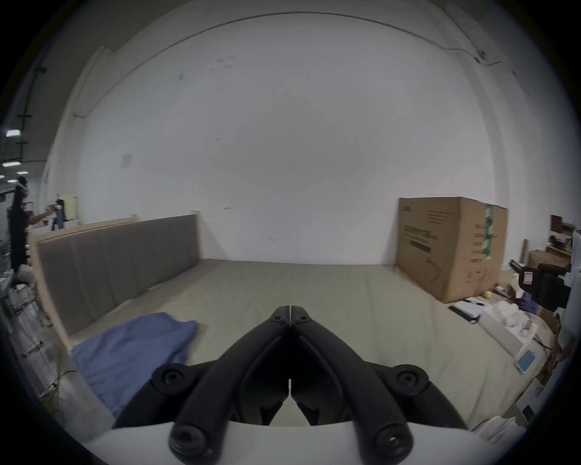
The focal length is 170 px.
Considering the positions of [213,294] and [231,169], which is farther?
[231,169]

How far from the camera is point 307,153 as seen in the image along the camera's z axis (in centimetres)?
109.9

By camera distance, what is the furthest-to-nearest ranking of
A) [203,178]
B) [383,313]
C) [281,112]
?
[203,178], [281,112], [383,313]

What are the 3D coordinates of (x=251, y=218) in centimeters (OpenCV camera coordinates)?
(-28.3, -10.7, 121.4)

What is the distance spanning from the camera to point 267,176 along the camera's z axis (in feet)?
3.78

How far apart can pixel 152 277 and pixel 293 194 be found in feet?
3.36

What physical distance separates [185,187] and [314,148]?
1067mm

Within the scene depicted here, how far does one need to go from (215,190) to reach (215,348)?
1103 mm

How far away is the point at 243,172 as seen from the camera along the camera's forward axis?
1.16 m

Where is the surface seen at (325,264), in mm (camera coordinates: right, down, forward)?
(251, 224, 1220)

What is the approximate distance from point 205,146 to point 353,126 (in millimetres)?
1142

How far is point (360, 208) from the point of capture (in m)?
1.12

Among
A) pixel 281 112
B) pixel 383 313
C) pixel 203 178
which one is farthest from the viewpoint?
pixel 203 178

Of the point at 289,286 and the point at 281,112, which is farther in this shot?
the point at 281,112

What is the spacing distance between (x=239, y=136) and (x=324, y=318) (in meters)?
1.27

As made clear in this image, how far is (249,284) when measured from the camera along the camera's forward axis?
0.87 meters

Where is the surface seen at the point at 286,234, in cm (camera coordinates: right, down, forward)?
(-3.2, 1.1, 120.8)

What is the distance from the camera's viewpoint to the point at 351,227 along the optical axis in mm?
1152

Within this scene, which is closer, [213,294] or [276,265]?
[213,294]

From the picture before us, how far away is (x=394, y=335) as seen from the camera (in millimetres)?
440

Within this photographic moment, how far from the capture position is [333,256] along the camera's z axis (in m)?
1.20

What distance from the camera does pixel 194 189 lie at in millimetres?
1220

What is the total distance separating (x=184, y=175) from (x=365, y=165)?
141.5 centimetres
